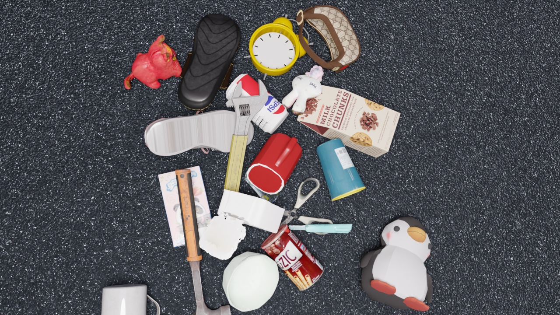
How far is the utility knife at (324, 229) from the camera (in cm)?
86.4
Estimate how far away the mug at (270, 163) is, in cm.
82.4
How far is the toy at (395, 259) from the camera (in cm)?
84.8
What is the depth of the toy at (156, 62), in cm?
84.8
